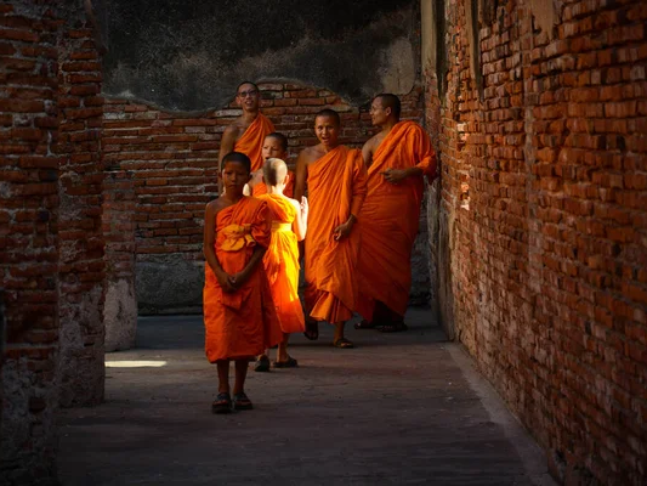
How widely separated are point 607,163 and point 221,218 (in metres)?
3.80

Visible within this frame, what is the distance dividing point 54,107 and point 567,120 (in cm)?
248

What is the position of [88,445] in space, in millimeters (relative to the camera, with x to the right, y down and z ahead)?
(-1336, 1146, 7789)

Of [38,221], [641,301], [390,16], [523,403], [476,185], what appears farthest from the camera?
[390,16]

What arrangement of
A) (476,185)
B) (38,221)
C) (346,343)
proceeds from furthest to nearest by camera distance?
(346,343) → (476,185) → (38,221)

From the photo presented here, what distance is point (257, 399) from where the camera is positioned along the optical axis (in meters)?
9.34

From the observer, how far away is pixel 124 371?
10.7 meters

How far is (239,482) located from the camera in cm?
676

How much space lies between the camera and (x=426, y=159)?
496 inches

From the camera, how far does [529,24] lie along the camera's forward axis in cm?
734

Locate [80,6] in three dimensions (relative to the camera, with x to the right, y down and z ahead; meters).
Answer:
(-1.55, -1.51, 8.76)

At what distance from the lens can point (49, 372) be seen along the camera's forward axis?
6.64m

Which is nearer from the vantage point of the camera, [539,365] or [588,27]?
[588,27]

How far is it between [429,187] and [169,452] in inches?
286

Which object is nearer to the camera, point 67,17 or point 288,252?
point 67,17

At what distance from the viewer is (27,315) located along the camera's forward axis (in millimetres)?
6621

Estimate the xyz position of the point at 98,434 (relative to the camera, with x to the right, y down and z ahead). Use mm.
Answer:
(-1327, 1129, 8113)

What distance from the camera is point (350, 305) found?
12.0 m

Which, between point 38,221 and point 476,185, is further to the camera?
point 476,185

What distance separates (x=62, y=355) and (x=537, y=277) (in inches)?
129

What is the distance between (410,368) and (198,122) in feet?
16.8

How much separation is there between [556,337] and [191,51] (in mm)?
8731

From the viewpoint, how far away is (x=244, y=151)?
42.5 feet
